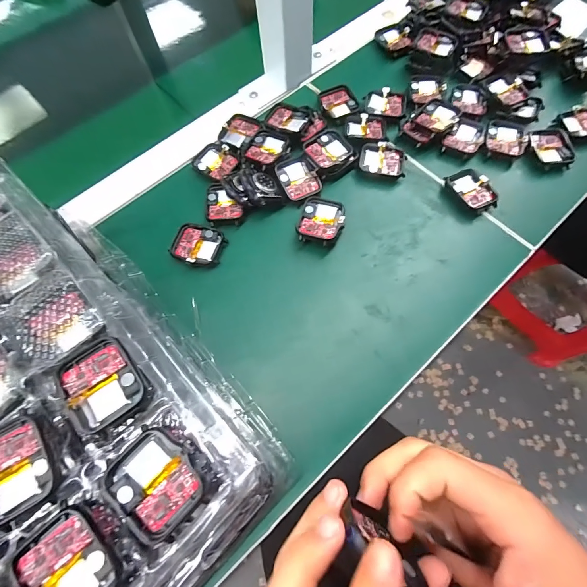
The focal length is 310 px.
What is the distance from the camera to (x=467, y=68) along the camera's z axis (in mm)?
352

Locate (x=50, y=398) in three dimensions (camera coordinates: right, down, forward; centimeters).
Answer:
(-13.2, 5.7, 17.1)

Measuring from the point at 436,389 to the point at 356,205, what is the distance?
79.1 centimetres

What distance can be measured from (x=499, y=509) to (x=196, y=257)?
0.261 metres

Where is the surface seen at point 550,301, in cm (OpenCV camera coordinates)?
(83.8, 2.5, 102.5)

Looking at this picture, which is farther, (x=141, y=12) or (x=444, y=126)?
(x=141, y=12)

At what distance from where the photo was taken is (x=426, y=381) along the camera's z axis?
0.922 meters

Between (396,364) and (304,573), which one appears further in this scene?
(396,364)

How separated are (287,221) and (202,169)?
103mm

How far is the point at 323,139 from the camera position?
30.8cm

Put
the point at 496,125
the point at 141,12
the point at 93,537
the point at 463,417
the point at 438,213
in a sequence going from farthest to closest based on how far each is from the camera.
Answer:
the point at 463,417
the point at 141,12
the point at 496,125
the point at 438,213
the point at 93,537

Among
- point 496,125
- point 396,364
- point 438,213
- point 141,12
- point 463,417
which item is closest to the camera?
point 396,364

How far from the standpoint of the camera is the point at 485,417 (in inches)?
34.93

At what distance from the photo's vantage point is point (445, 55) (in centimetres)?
33.6

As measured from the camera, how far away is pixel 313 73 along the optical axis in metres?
0.365

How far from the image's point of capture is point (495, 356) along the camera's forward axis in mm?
947

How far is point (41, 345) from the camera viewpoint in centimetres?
18.1

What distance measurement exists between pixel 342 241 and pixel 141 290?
18.0 cm

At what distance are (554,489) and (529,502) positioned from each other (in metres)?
0.955

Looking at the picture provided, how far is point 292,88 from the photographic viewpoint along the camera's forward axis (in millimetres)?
357

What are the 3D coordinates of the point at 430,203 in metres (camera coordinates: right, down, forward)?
(0.131, -0.086, 0.302)

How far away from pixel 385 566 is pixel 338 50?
0.472 meters
